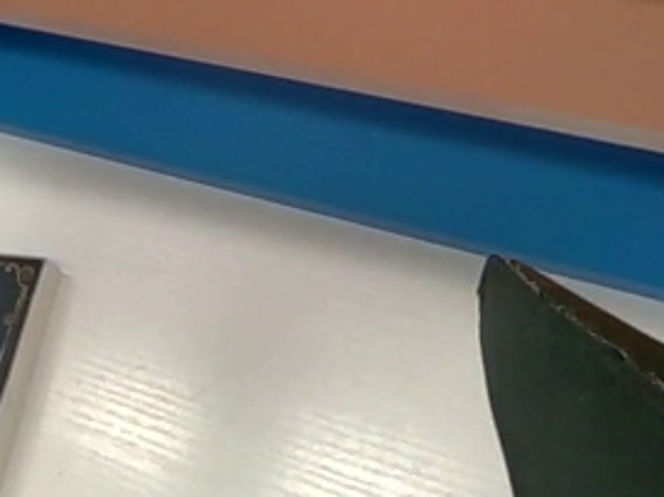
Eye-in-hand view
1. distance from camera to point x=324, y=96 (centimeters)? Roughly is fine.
50
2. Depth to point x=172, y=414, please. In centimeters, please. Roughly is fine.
46
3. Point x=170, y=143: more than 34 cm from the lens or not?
yes
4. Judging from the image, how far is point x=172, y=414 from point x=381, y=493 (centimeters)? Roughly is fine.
10
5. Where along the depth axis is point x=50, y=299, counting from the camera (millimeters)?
493
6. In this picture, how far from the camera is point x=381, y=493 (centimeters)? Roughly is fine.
43
